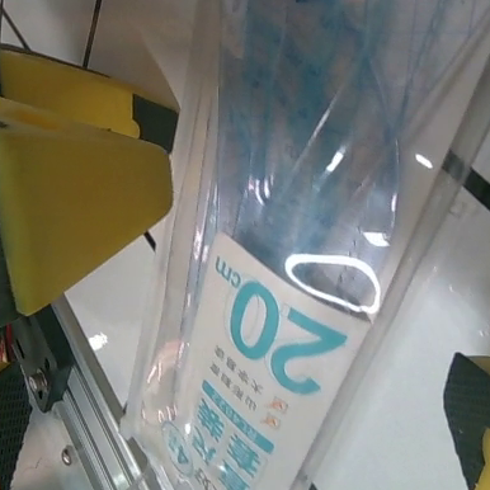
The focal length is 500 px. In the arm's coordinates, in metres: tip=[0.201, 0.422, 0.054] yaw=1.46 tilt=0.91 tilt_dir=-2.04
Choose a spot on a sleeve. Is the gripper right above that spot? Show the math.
Sleeve: pixel (326, 183)
Spot straight below the gripper: (364, 325)
Offset right in the picture ≈ -0.011 m
Offset up in the picture ≈ 0.032 m
Picture right, in the arm's axes = (cos(yaw), sin(yaw)) = (cos(1.46), sin(1.46)) = (0.111, 0.994)
Picture up, in the arm's axes = (-sin(yaw), cos(yaw)) = (-0.994, 0.111)
Move = offset right · picture right + offset up · picture up = -0.011 · (0.111, 0.994) + 0.032 · (-0.994, 0.111) = (-0.033, -0.007) m
New position = tip + move = (0.201, 0.422) + (-0.033, -0.007) = (0.168, 0.415) m
Distance to move = √((-0.033)² + (-0.007)²) = 0.034 m
Lined up (within 0.02 m)? 0.034 ≥ 0.02, so no
